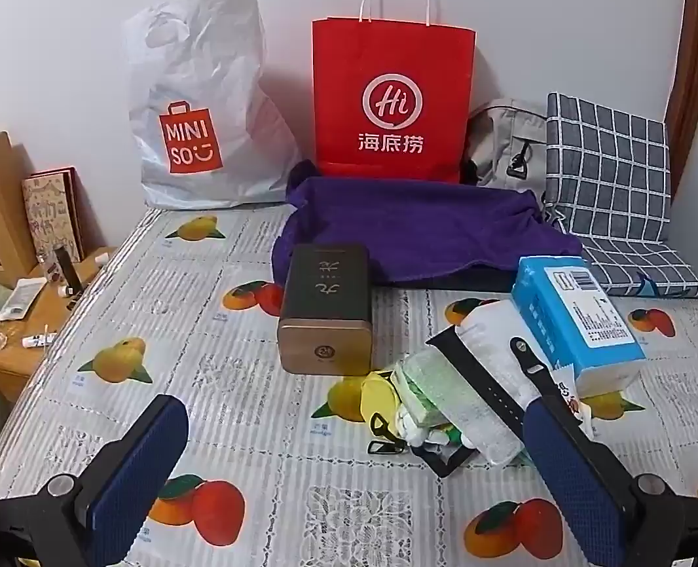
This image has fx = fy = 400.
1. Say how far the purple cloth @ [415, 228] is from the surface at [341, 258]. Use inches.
7.6 inches
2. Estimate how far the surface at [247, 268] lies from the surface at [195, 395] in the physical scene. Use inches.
7.3 inches
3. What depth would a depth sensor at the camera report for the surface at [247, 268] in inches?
18.9 inches
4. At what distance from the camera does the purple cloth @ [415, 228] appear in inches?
21.9 inches
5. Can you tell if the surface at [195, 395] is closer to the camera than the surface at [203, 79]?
Yes
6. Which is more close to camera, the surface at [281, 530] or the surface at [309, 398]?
The surface at [281, 530]
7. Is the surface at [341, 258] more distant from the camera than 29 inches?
No
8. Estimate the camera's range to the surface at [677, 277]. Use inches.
17.6 inches
